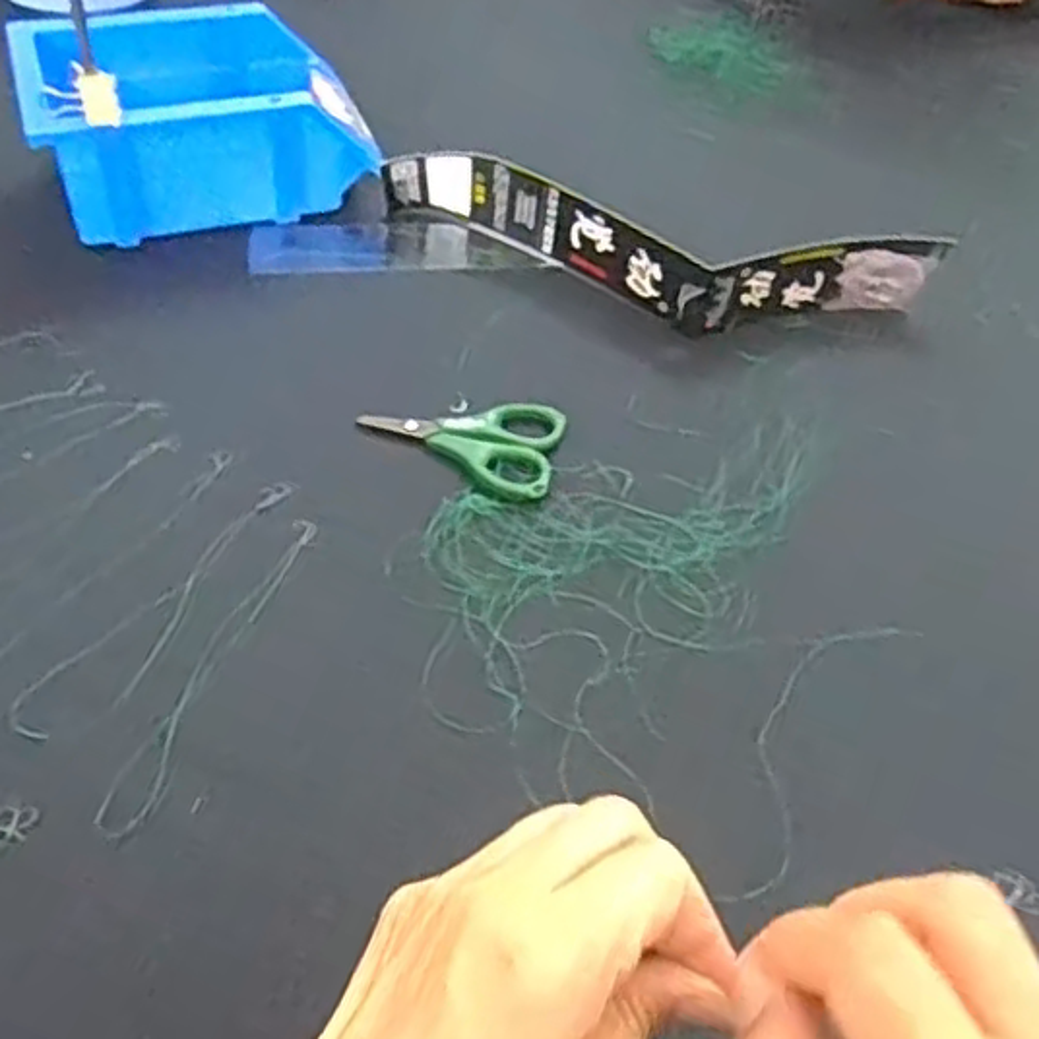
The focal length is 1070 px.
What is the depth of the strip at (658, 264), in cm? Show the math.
Edges: (388, 203), (913, 301)
Real size: about 29.8 cm
Apparent size = sqrt((913 - 388)^2 + (301 - 203)^2) = 534 px
Distance = focal length * real size / apparent size = 1070 * 29.8 / 534 = 59.7 cm
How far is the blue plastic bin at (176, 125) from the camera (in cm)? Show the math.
Edges: (23, 132), (371, 132)
Real size: about 20.0 cm
Apparent size = 371 - 23 = 348 px
Distance = focal length * real size / apparent size = 1070 * 20.0 / 348 = 61.5 cm
